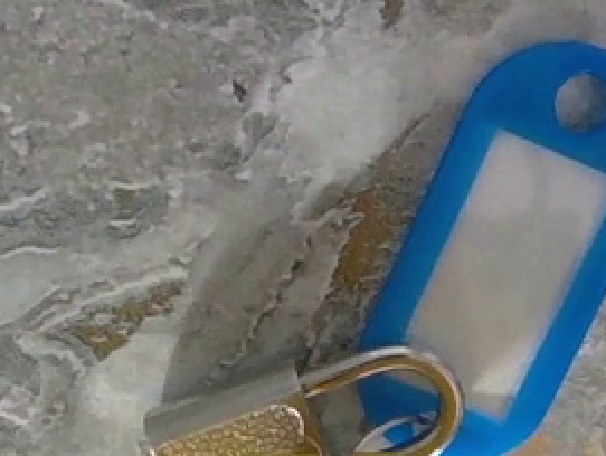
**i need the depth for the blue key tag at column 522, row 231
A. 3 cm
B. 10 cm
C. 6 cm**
B. 10 cm

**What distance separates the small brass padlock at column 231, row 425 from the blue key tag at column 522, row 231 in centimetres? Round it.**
4 cm

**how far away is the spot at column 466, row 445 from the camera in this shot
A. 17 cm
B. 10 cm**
B. 10 cm

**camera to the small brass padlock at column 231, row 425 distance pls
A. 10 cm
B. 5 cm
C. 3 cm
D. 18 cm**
A. 10 cm

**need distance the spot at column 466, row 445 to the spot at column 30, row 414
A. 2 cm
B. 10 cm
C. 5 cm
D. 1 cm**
C. 5 cm

